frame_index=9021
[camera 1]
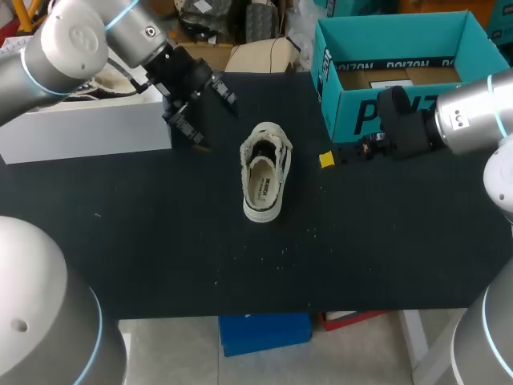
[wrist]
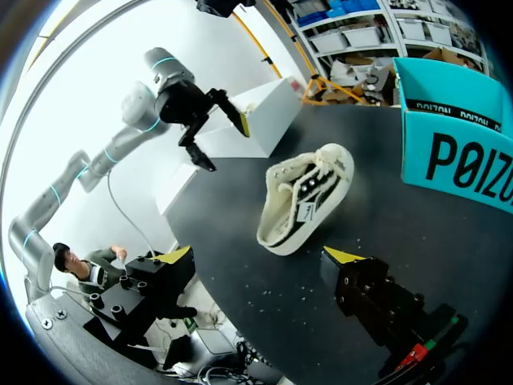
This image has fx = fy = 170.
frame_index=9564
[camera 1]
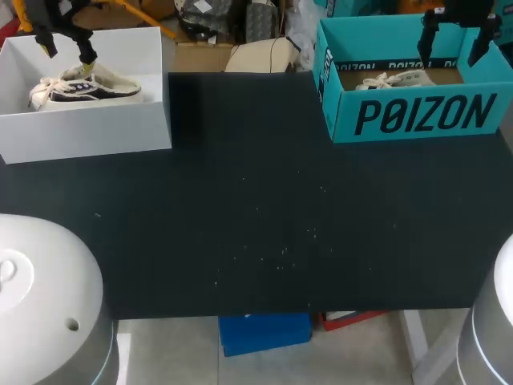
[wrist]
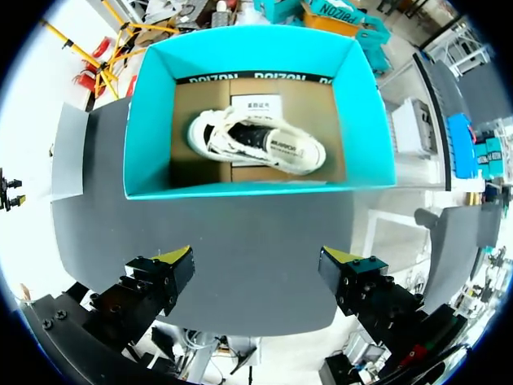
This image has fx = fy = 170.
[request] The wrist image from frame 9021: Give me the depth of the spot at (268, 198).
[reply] Around 32.3 cm.
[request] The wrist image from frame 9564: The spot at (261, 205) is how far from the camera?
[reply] The camera is 35.0 cm from the spot at (261, 205).
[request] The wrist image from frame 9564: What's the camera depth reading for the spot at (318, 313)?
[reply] Approximately 36.0 cm.
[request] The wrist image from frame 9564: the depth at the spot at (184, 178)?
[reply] That's 34.4 cm.
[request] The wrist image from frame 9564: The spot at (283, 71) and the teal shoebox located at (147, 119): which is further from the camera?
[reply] Probably the spot at (283, 71).
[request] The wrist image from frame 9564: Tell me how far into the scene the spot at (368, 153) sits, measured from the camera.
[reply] The depth is 25.7 cm.
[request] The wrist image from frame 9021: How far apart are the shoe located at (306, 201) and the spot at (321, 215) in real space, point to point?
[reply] Estimated: 4.3 cm.
